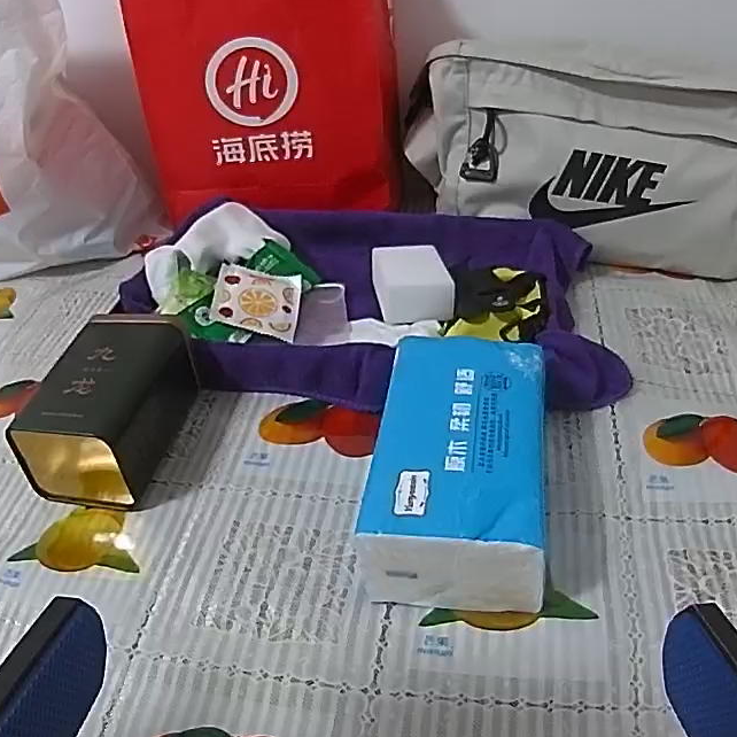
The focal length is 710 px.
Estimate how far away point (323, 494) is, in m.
0.41
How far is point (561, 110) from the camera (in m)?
0.54
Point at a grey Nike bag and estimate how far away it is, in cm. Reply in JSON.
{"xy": [673, 169], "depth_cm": 53.6}
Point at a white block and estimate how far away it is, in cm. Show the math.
Pixel: (412, 284)
Edges: (373, 285), (453, 281)
Size in the image = √((453 − 373)² + (285 − 281)²) = 80 px
Actual size ≈ 5.8 cm
Depth = focal length × actual size ÷ size in the image = 710 × 5.8 ÷ 80 = 51.5 cm
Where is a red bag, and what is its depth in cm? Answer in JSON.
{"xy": [265, 55], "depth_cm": 55.6}
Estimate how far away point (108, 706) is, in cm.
30.7
